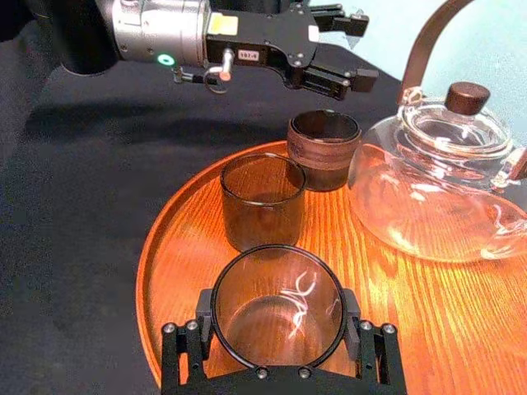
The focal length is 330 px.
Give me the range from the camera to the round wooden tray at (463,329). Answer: 8.5 inches
